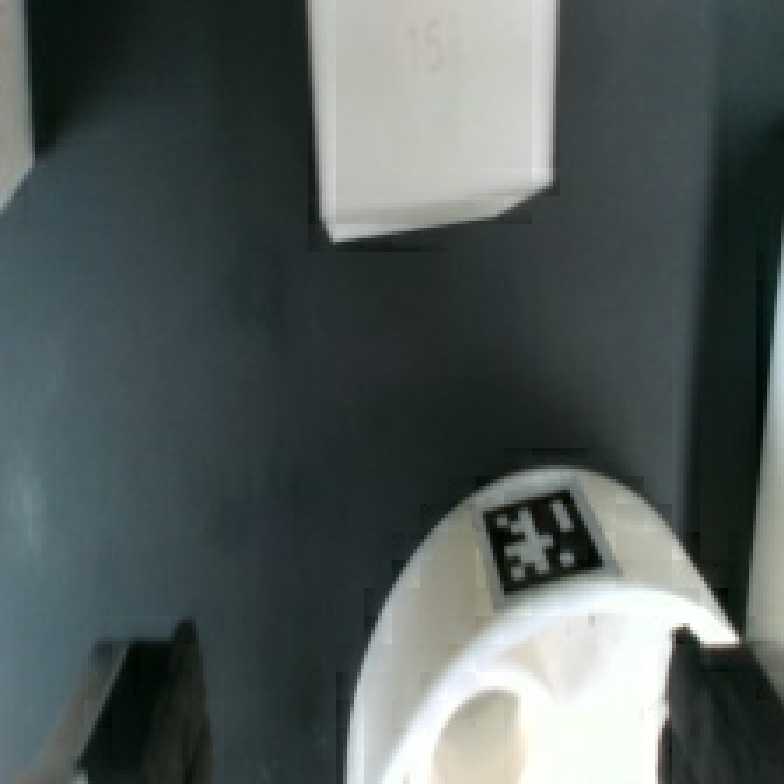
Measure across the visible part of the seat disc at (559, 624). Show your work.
Real span ≈ 7.4 cm
Endpoints: (376, 624), (729, 624)
Span in pixels = 729 - 376 = 353 px
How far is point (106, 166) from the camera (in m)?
0.11
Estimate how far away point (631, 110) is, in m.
0.12
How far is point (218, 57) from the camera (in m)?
0.11
